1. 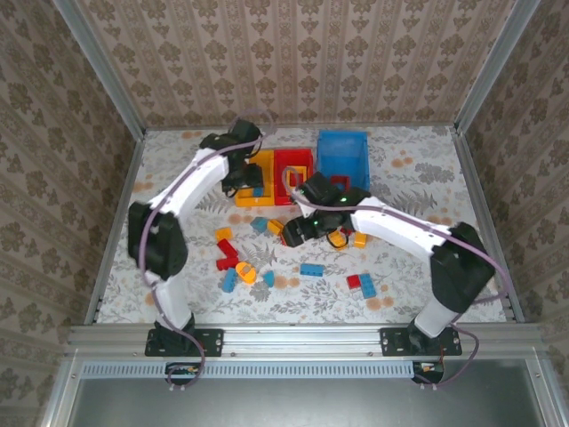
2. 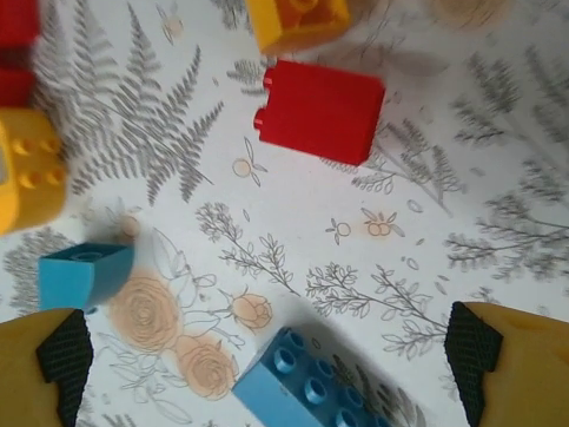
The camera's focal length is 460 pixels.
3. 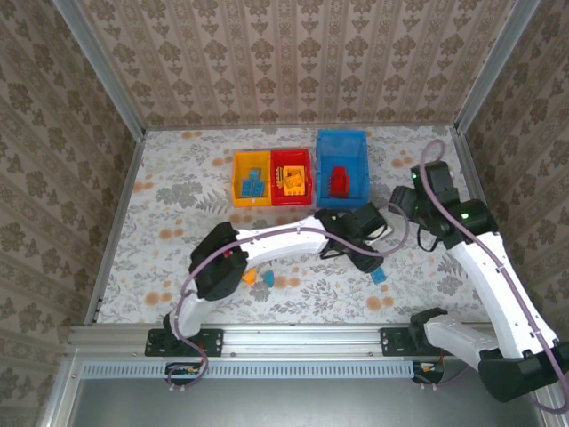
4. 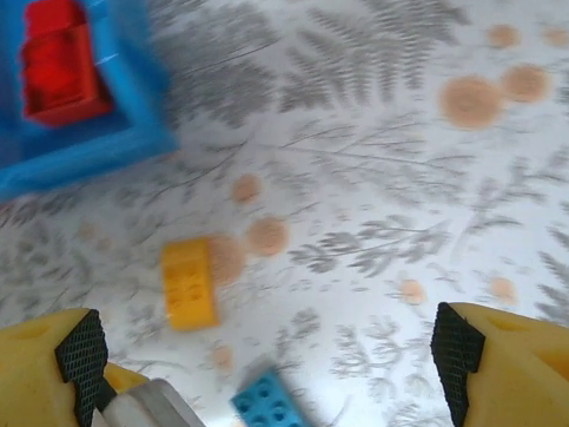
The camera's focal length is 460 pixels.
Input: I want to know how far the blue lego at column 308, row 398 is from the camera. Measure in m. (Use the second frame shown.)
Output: It's 0.175 meters away.
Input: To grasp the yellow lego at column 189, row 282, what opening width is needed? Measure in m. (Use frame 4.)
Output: Somewhere near 0.036 meters.
